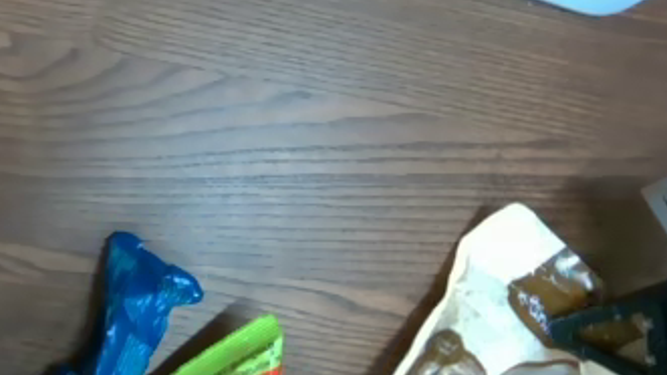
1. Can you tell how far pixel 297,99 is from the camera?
42 cm.
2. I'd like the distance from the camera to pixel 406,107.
44 cm.
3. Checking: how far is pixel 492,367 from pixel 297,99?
22 cm.
